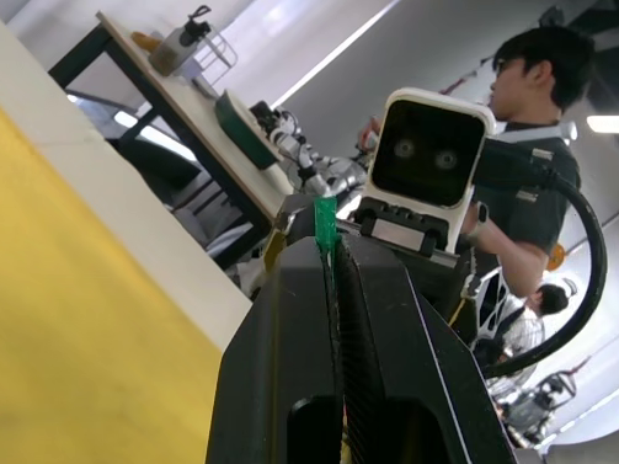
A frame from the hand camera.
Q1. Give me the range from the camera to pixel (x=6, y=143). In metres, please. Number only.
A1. 0.399

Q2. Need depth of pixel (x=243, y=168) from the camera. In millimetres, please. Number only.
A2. 1372

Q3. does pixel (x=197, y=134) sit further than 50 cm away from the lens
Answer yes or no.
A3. yes

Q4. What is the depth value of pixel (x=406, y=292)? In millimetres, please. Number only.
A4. 74

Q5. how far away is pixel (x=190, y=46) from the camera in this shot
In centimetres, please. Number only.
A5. 127.7

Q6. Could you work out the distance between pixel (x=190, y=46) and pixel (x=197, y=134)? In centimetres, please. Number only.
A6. 26.7

